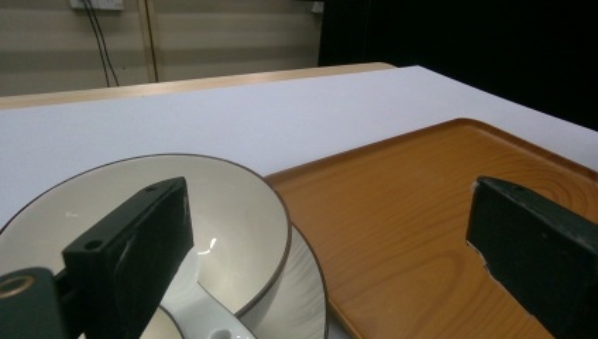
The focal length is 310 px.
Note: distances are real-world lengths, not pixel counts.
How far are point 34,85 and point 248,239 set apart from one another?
1.403 meters

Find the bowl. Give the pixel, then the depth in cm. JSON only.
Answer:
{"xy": [233, 212], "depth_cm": 18.0}

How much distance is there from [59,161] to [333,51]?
1.405 metres

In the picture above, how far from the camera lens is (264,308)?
0.129 m

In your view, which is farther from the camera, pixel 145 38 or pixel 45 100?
pixel 145 38

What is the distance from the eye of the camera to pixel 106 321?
0.061 metres

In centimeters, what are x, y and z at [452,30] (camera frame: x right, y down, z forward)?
(60.8, -55.5, 121.0)

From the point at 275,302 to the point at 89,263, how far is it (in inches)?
4.90

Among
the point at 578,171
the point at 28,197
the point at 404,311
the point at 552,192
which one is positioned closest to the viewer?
the point at 404,311

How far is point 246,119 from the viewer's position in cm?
38.1

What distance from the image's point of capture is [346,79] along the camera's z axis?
56.0 cm

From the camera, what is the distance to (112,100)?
37.8 cm

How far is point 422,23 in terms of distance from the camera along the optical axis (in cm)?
129.7

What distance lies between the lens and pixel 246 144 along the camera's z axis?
0.334 metres

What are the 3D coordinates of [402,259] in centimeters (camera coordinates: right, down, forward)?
(7.6, 6.5, 22.3)

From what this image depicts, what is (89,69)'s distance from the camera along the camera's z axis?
121.0 cm

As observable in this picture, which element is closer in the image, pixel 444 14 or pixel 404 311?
pixel 404 311

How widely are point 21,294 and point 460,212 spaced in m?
0.297
